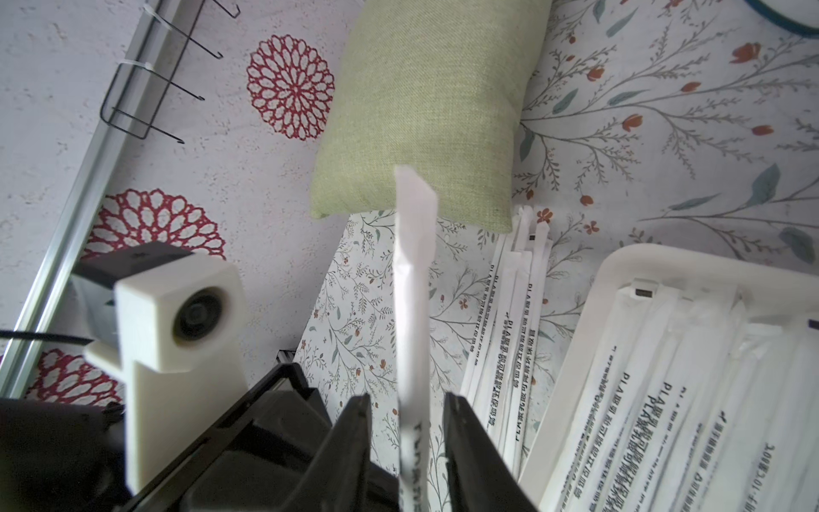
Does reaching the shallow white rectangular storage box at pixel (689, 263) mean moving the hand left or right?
Right, judging by the image.
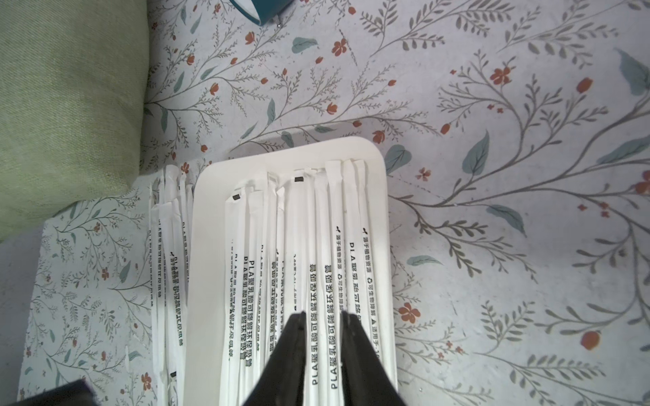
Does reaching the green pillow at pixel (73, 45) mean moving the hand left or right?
Left, judging by the image.
